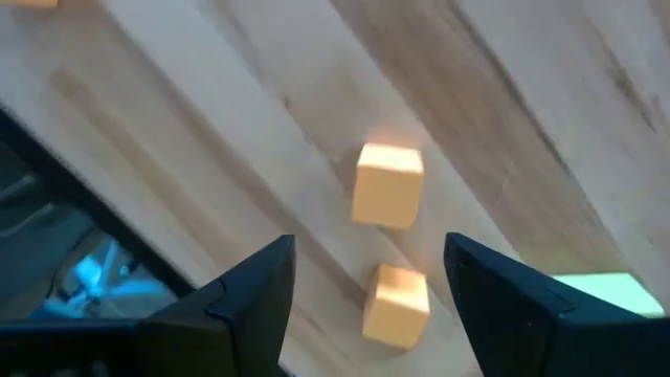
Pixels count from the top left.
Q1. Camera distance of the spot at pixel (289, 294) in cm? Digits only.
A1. 9.6

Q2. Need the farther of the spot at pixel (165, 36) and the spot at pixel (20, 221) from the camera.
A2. spot at pixel (20, 221)

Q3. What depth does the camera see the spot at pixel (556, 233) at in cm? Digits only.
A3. 18.0

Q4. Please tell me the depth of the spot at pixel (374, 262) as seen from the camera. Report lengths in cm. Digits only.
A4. 20.4

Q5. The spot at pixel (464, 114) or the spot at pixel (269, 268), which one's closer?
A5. spot at pixel (269, 268)

